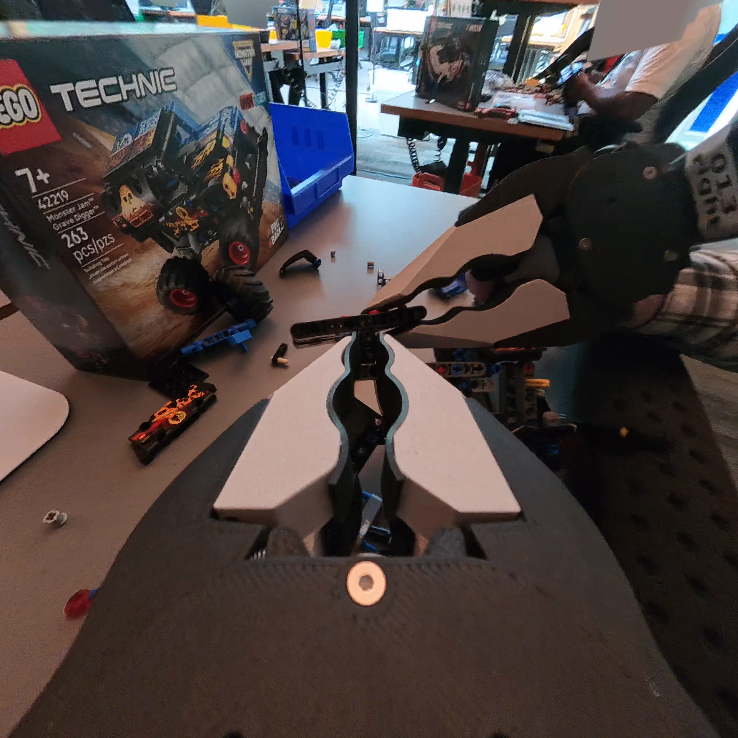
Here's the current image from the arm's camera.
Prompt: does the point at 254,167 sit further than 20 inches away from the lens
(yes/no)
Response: No

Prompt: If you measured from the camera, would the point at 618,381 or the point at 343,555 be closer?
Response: The point at 343,555

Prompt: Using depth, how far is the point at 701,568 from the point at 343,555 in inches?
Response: Roughly 7.4 inches

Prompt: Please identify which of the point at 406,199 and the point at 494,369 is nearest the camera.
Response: The point at 494,369

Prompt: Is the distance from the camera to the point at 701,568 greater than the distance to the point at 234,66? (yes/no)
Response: No

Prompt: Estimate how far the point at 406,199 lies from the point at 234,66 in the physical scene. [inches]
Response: Roughly 12.7 inches

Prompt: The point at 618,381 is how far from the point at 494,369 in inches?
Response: Roughly 6.0 inches

